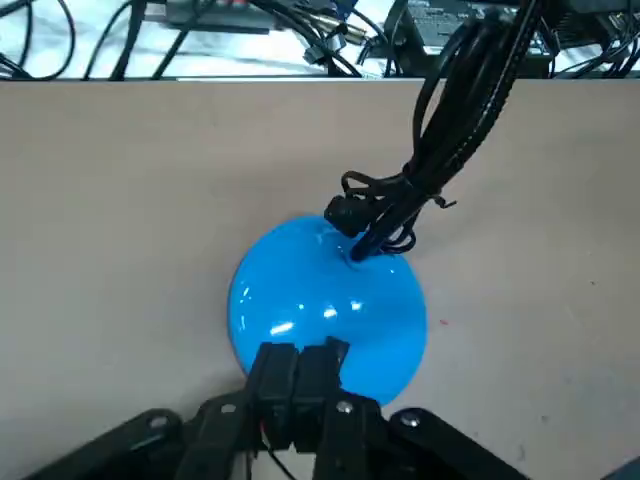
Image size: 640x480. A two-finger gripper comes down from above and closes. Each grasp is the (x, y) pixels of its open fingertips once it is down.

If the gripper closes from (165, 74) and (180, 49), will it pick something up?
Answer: No

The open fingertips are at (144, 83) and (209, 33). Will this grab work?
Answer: Yes

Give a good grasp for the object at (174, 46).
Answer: [[166, 48], [193, 68]]

